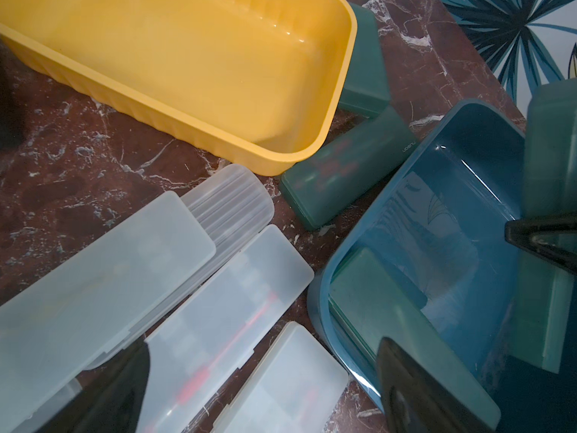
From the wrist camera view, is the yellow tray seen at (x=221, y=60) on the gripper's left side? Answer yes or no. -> yes
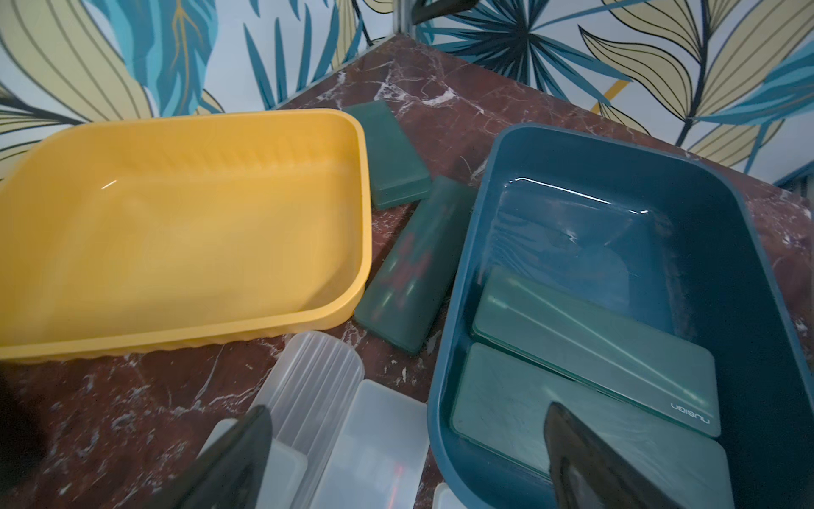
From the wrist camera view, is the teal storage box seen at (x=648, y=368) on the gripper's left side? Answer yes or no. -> no
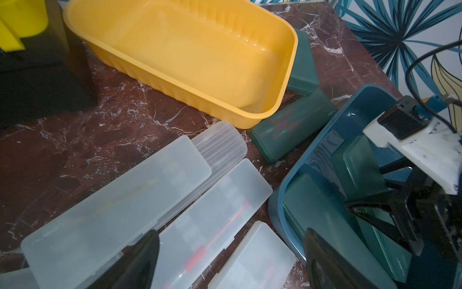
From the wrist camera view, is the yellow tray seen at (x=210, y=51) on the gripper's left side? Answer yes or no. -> yes
